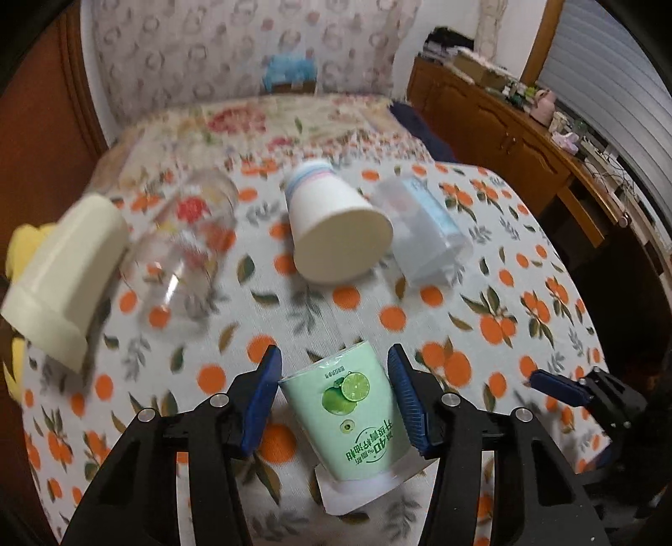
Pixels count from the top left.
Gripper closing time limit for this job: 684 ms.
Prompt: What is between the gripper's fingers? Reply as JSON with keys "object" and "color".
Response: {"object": "cup", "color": "light green"}

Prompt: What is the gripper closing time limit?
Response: 684 ms

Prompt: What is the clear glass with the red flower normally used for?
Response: Holding drinks

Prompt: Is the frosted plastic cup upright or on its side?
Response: It is lying on its side.

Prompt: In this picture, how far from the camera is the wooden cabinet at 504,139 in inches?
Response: 40.0 inches

